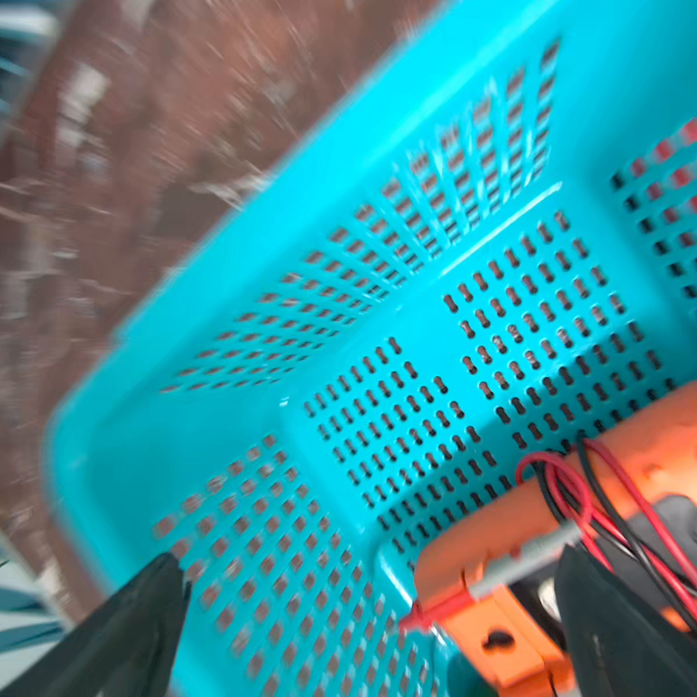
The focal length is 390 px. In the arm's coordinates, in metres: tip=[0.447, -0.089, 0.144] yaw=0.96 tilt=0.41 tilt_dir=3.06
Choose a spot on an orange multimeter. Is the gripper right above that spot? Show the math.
Orange multimeter: pixel (660, 459)
Going straight down, the gripper lands at: (420, 418)
Offset right in the picture ≈ 0.096 m
Offset up in the picture ≈ 0.004 m
Picture right, in the arm's axes = (cos(yaw), sin(yaw)) = (cos(0.96), sin(0.96)) = (0.574, 0.819)
Picture up, in the arm's axes = (-sin(yaw), cos(yaw)) = (-0.819, 0.574)
Move = offset right × picture right + offset up × picture up = 0.096 × (0.574, 0.819) + 0.004 × (-0.819, 0.574) = (0.052, 0.081) m
Target = tip + move = (0.447, -0.089) + (0.052, 0.081) = (0.499, -0.008) m
Length of the move = √(0.052² + 0.081²) = 0.096 m
Lined up (within 0.02 m)? 0.096 ≥ 0.02, so no
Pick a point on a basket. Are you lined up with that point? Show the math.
Basket: pixel (297, 199)
Going straight down, the gripper lands at: (420, 418)
Offset right in the picture ≈ -0.024 m
Offset up in the picture ≈ 0.087 m
Picture right, in the arm's axes = (cos(yaw), sin(yaw)) = (cos(0.96), sin(0.96)) = (0.574, 0.819)
Picture up, in the arm's axes = (-sin(yaw), cos(yaw)) = (-0.819, 0.574)
Move = offset right × picture right + offset up × picture up = -0.024 × (0.574, 0.819) + 0.087 × (-0.819, 0.574) = (-0.085, 0.030) m
Target = tip + move = (0.447, -0.089) + (-0.085, 0.030) = (0.362, -0.059) m
Length of the move = √((-0.085)² + 0.030²) = 0.090 m
Lined up (within 0.02 m)? 0.090 ≥ 0.02, so no
